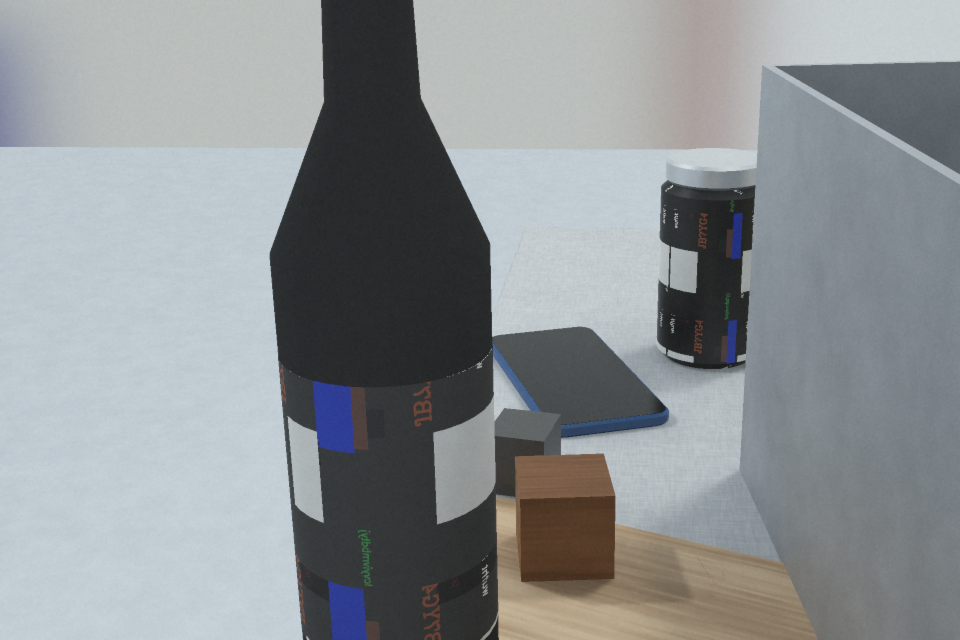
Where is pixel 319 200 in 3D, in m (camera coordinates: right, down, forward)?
(-0.051, -0.038, 0.380)

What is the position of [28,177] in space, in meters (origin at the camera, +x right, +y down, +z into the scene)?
(-1.824, -0.576, 4.792)

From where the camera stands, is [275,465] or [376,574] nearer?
[376,574]

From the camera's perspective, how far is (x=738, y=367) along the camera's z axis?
2.600ft

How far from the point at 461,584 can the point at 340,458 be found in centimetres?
6.7

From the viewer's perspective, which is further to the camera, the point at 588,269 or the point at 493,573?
the point at 588,269

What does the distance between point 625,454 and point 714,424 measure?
0.069m

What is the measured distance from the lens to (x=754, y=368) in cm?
61.1

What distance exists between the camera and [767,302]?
1.899 ft

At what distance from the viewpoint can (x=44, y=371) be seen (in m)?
2.796

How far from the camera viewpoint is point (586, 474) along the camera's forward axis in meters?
0.555

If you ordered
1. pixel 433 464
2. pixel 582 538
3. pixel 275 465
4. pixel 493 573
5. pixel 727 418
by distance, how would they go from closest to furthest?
pixel 433 464 → pixel 493 573 → pixel 582 538 → pixel 727 418 → pixel 275 465

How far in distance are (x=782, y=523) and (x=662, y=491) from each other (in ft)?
0.282

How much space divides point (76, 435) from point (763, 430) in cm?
211.0

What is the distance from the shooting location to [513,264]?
3.360 ft

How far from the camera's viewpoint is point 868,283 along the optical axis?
0.425m

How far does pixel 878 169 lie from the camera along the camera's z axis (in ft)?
1.349
